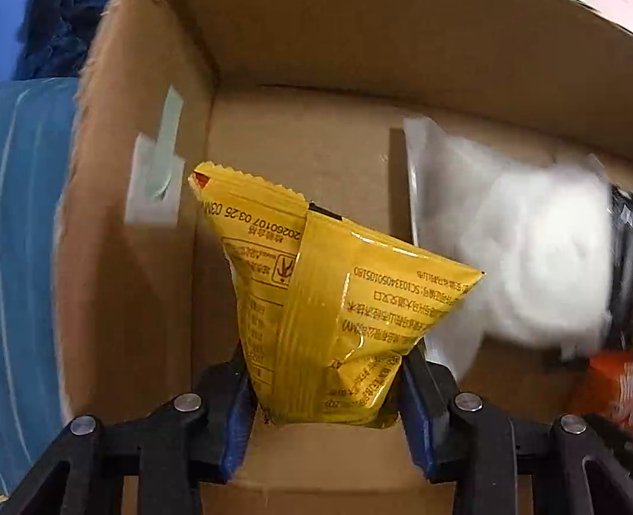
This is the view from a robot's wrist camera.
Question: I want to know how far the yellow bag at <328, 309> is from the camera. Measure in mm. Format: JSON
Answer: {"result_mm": 83}

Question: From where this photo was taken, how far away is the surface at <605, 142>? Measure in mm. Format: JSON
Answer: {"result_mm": 162}

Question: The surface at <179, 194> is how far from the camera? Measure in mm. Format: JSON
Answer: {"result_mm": 145}

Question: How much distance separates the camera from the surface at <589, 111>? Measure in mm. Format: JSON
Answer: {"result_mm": 134}

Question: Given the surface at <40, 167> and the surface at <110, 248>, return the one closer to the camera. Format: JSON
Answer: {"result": "surface at <110, 248>"}

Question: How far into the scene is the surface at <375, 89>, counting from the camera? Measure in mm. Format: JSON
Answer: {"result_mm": 163}

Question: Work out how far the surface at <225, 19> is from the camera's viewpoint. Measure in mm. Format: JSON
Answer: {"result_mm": 110}

